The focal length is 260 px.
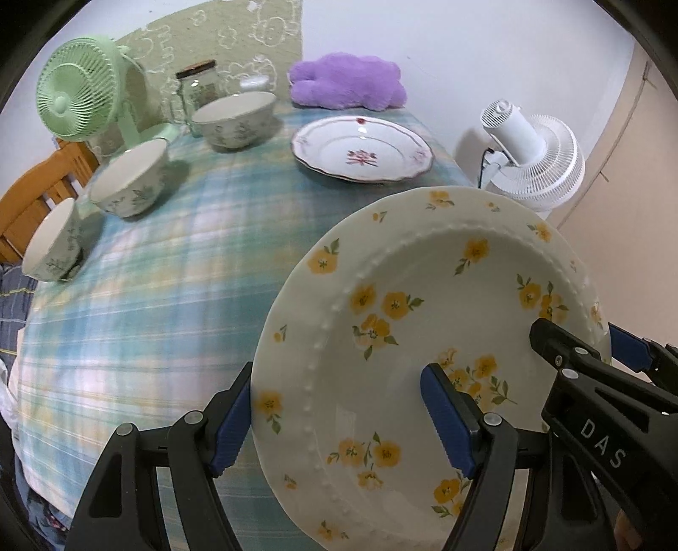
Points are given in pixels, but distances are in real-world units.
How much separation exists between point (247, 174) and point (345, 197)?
13.4 centimetres

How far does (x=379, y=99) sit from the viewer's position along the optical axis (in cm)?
38.9

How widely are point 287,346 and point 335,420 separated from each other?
0.040 metres

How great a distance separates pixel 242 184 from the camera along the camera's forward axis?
0.281 metres

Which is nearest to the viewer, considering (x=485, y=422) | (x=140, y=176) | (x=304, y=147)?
(x=485, y=422)

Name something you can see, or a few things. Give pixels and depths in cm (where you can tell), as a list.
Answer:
- wooden chair [34,195]
- green fan [81,89]
- checked tablecloth [170,305]: 20.1 cm
- red flower [362,159]: 30.6 cm
- purple plush [348,83]: 35.8 cm
- glass jar [197,89]

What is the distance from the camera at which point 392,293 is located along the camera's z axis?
0.115 meters

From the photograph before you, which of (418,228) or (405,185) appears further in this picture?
(405,185)

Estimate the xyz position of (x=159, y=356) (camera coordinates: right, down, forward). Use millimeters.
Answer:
(-156, 52, 178)

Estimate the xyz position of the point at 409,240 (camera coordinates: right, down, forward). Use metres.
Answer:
(0.029, -0.024, 0.108)

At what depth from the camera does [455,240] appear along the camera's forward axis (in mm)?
113

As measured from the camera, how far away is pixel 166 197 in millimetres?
271

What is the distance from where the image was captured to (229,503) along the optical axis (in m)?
0.129

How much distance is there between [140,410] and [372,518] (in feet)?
0.639

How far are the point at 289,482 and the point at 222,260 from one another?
0.662 feet

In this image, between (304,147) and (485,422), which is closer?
(485,422)

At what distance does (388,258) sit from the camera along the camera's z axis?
107 mm

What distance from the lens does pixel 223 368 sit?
180mm
